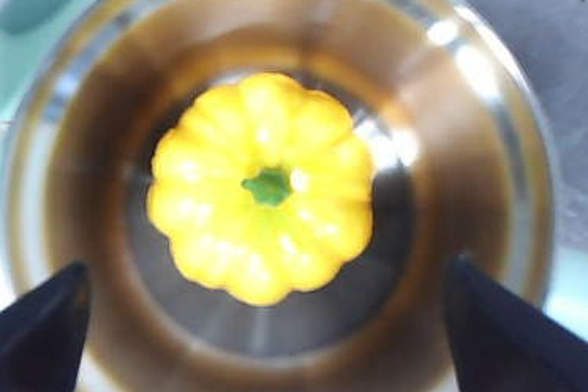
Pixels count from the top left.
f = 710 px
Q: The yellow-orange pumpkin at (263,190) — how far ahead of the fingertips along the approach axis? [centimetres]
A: Looks like 10.2 cm.
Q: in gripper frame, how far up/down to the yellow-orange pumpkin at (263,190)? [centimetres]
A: It's 3.5 cm down in the gripper's frame.
